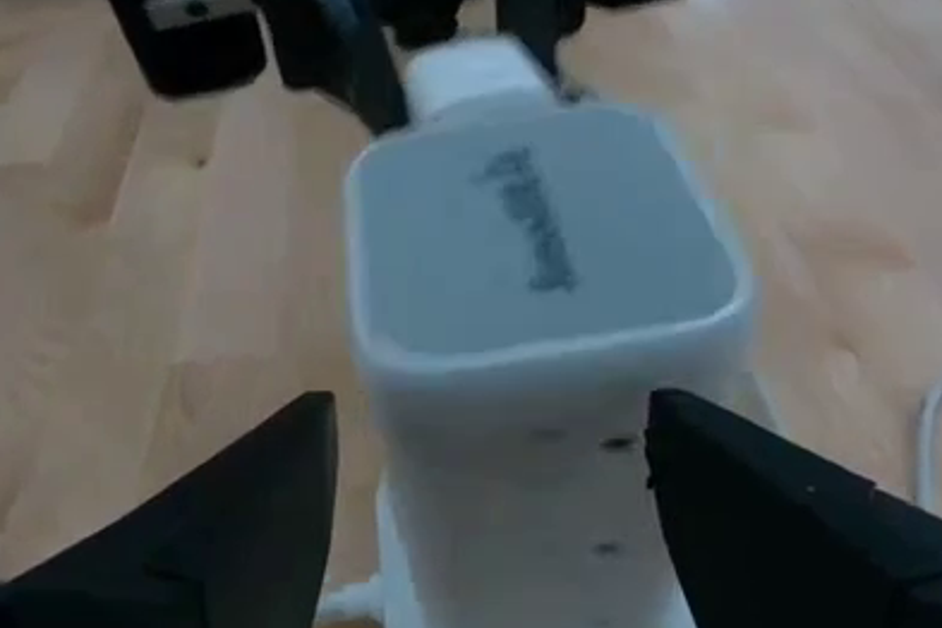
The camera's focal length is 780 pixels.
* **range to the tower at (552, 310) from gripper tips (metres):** 0.018
